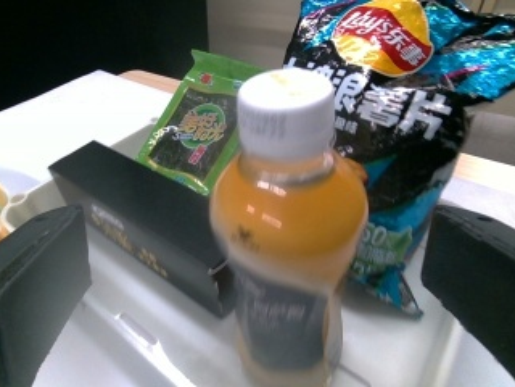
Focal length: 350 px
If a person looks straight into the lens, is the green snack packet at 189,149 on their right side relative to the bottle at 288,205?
yes
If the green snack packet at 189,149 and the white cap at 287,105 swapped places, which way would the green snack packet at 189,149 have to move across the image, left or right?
right
